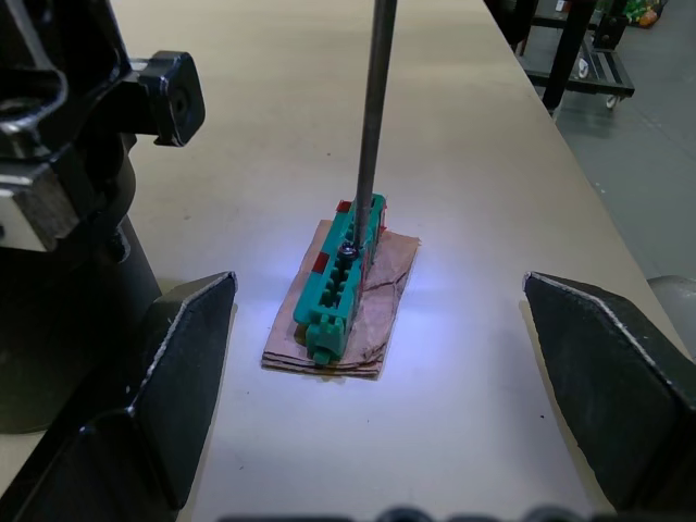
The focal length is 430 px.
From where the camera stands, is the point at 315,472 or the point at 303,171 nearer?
the point at 315,472

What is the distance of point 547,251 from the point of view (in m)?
0.12

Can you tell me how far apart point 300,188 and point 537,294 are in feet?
0.27

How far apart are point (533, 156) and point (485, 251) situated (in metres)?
0.06

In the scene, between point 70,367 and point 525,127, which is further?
point 525,127

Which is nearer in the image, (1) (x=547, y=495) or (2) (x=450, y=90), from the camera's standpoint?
(1) (x=547, y=495)

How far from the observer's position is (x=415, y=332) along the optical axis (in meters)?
0.10

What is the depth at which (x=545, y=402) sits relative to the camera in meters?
0.09

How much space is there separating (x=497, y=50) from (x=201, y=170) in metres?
0.18

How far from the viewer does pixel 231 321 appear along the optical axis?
105mm

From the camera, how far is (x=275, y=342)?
0.322ft

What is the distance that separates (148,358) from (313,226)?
0.239ft

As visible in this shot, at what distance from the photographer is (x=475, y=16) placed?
0.928 ft

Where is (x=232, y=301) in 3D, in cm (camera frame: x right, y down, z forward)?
(-2.8, 1.0, 10.1)

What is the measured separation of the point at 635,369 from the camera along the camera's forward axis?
0.208ft

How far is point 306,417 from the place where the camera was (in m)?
0.09

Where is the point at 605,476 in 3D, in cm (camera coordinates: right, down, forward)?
(4.2, 3.6, 6.9)
